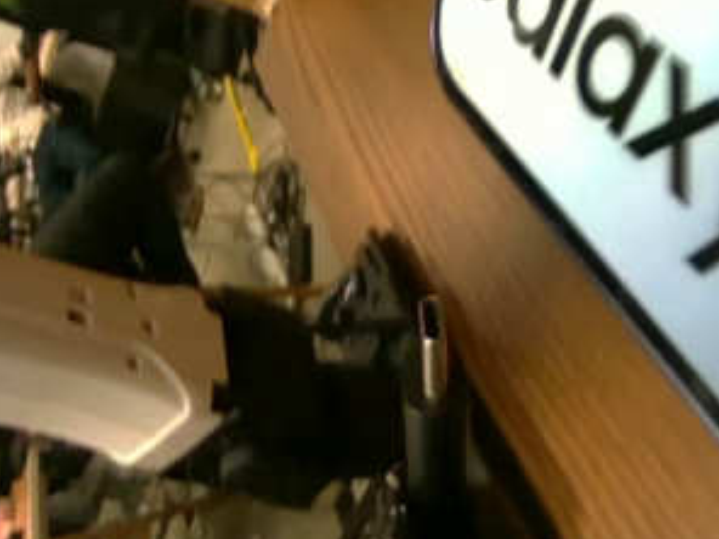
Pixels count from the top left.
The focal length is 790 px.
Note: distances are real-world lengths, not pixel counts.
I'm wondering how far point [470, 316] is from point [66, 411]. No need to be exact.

About 23 cm

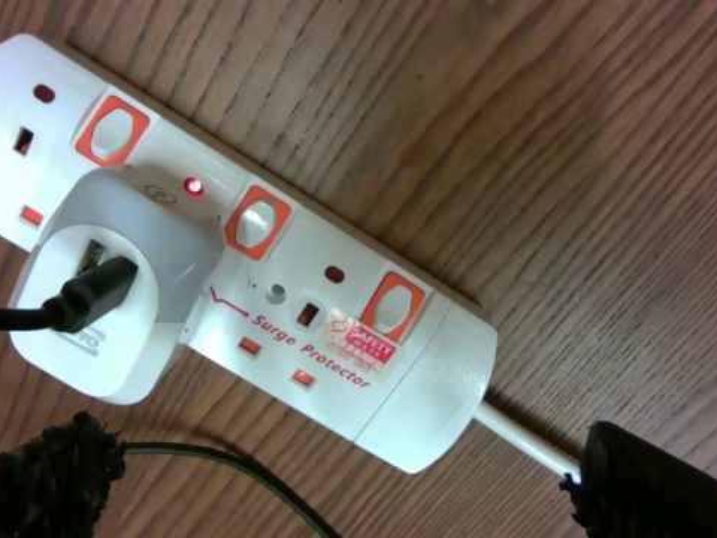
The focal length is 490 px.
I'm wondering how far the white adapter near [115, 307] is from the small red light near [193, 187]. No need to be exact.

About 5 cm

